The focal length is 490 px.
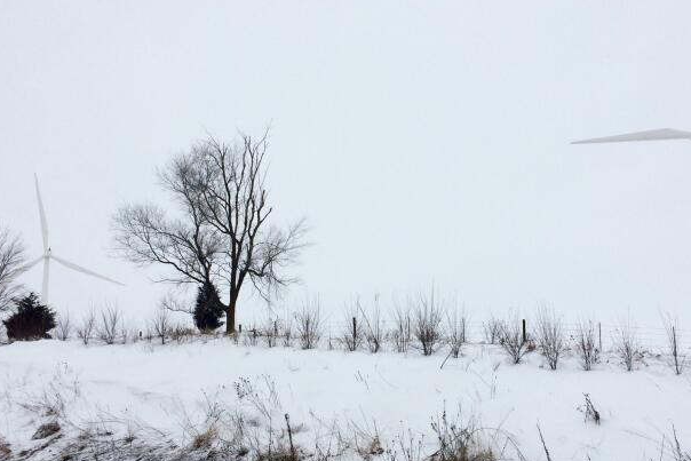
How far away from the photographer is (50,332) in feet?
85.4

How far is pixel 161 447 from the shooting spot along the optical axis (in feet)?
25.5

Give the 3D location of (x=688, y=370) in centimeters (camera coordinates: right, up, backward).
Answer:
(613, -251, -857)

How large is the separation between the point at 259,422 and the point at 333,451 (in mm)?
1818

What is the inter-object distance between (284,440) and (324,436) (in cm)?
60

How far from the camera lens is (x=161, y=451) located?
7633 millimetres

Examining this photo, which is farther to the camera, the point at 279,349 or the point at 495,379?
the point at 279,349

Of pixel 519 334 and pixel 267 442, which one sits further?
pixel 519 334

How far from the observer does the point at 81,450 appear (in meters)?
8.08

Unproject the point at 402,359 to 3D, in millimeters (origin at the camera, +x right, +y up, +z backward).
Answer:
(1235, -2820, -10539)

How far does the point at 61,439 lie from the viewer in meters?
8.67

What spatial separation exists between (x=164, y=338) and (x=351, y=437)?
12.4 metres

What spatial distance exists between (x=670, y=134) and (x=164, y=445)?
21590mm

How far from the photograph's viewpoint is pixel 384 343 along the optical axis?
42.3 feet

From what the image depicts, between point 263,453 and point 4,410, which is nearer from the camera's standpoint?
point 263,453

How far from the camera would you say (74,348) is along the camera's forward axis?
56.4 ft

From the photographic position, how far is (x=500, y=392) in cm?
785

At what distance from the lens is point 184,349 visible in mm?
14925

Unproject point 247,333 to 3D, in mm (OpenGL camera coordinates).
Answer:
(-3420, -3654, -17263)

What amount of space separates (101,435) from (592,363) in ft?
29.7

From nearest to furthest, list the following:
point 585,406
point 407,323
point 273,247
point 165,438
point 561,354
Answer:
point 585,406 < point 165,438 < point 561,354 < point 407,323 < point 273,247

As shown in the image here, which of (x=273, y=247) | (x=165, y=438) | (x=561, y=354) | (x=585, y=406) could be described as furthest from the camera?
(x=273, y=247)

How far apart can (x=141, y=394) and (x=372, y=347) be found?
5.33 m
